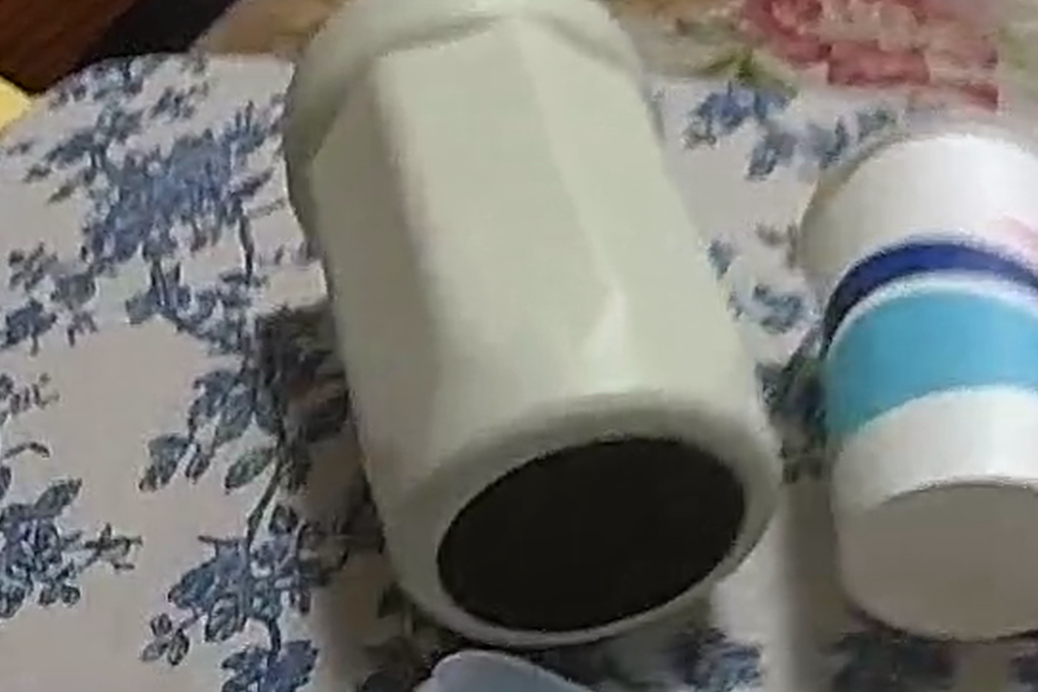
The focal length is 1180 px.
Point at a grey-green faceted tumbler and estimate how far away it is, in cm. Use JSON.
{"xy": [521, 328], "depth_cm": 18.8}
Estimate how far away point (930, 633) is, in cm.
21.1
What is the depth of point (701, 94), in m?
0.375
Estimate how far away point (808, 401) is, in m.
0.267
